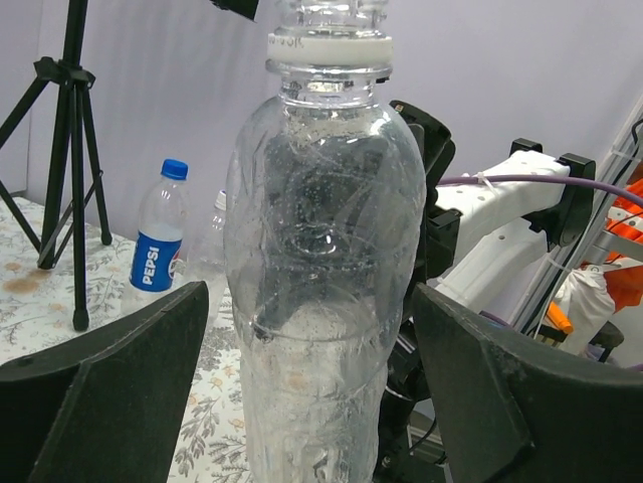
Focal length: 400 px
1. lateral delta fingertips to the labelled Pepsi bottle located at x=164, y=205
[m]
0.187 meters left
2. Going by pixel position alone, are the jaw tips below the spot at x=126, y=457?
no
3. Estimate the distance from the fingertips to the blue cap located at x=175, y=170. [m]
~0.390 meters
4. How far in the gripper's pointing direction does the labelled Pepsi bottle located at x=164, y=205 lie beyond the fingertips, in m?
~0.268 meters
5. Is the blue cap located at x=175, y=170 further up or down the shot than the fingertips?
up
